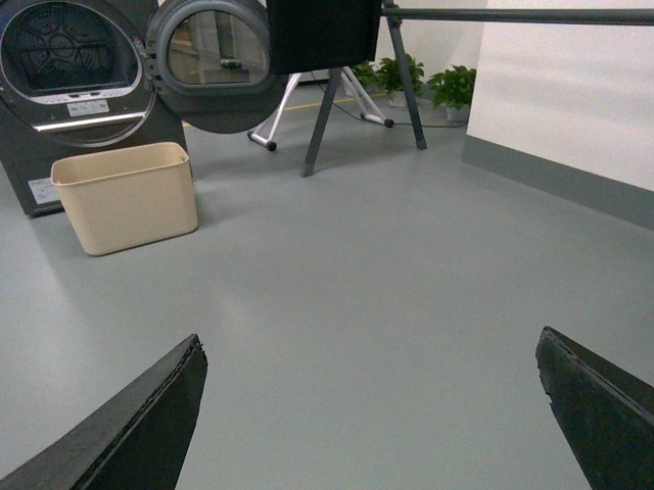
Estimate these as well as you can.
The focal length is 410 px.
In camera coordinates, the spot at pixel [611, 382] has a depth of 7.7 cm.
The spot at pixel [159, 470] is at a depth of 7.9 cm.
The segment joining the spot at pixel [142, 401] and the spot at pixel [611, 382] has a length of 8.9 cm.
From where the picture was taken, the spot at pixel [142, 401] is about 7.5 cm away.
